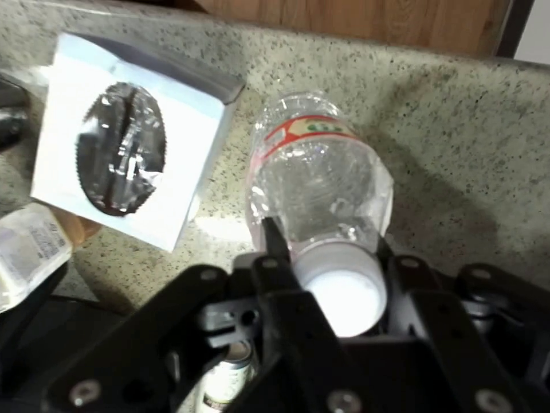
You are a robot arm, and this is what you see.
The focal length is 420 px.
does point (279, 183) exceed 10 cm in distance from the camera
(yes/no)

yes

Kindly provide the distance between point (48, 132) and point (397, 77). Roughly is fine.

That's roughly 29 cm.

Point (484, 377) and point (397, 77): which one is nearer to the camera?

Looks like point (484, 377).

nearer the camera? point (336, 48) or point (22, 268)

Point (22, 268) is in front.

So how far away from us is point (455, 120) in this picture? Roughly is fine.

Approximately 39 cm.

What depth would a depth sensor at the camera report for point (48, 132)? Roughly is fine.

Its depth is about 29 cm.

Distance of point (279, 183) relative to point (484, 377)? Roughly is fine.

About 13 cm.

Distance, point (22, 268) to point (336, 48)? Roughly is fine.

32 cm or so.

